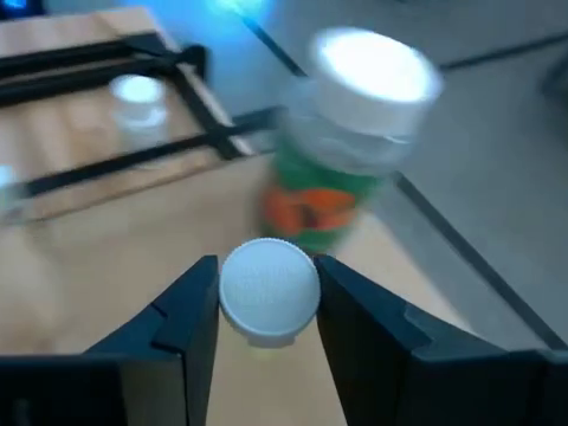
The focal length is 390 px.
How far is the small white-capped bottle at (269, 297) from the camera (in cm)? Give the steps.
Physical span ≈ 2.8 cm
Edges: (269, 238), (269, 347)
Apparent span = 347 − 238 = 109 px
Distance from the camera = focal length × physical span / apparent span = 390 × 2.8 / 109 = 10.0 cm
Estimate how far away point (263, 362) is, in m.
0.331
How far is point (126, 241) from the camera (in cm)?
21.4
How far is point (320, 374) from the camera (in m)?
0.332
